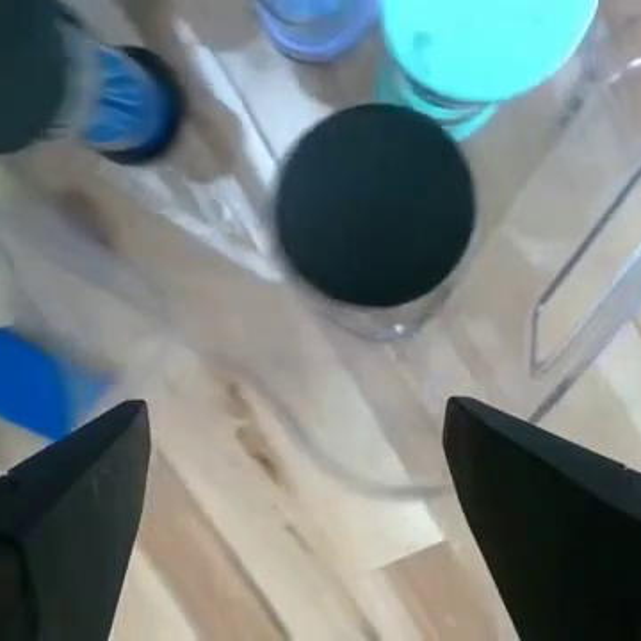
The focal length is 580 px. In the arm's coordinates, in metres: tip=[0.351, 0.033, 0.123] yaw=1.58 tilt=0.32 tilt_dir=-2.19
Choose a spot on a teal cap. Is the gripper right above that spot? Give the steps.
Teal cap: at (478, 47)
Where the gripper would land: (363, 313)
Error right in the image ≈ 0.029 m
Error up in the image ≈ 0.074 m
Image right, in the arm's axes = (cos(yaw), sin(yaw)) = (cos(1.58), sin(1.58)) = (-0.009, 1.000)
Image up, in the arm's axes = (-sin(yaw), cos(yaw)) = (-1.000, -0.009)
Move = error right × image right + error up × image up = 0.029 × (-0.009, 1.000) + 0.074 × (-1.000, -0.009) = (-0.074, 0.028) m
Target = tip + move = (0.351, 0.033) + (-0.074, 0.028) = (0.277, 0.061) m
Distance to move = √((-0.074)² + 0.028²) = 0.079 m
Lined up (within 0.02 m)? 0.079 ≥ 0.02, so no
